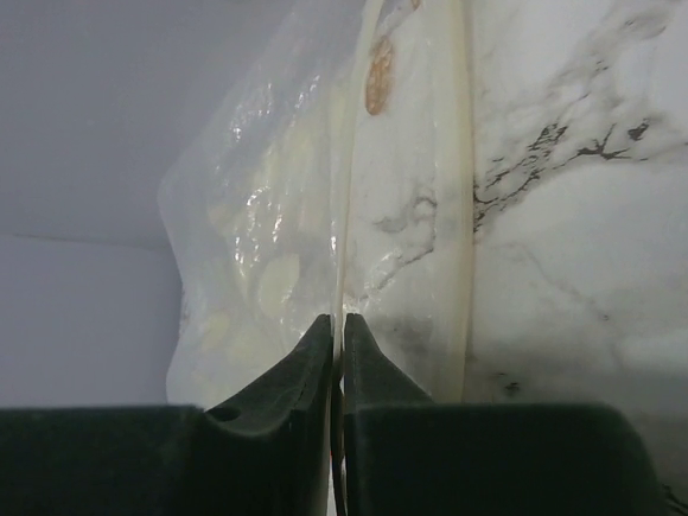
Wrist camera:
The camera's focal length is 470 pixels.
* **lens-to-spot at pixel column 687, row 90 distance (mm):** 80
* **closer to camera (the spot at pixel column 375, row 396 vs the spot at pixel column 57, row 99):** spot at pixel column 375, row 396
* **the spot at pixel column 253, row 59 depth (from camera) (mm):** 227
